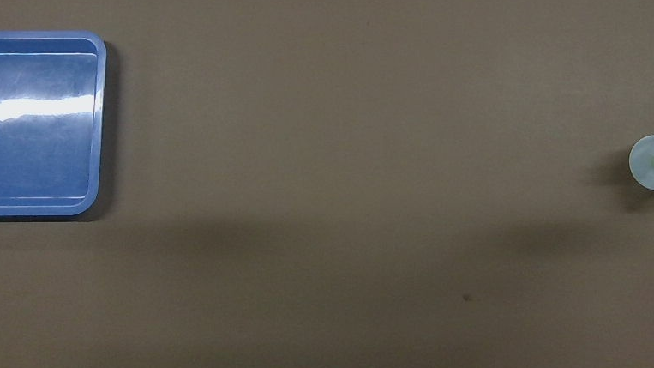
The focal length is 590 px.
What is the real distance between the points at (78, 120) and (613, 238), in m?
0.81
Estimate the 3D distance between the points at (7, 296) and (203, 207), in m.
0.30
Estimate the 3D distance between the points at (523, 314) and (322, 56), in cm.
48.3
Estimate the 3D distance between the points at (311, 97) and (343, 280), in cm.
27.5
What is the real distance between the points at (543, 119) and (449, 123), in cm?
14.2
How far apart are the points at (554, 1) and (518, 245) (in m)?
0.38
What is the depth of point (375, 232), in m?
0.86
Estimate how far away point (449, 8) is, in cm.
91.7
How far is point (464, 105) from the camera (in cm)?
88.9
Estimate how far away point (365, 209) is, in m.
0.86
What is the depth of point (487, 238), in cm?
85.9
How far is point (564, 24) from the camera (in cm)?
91.1
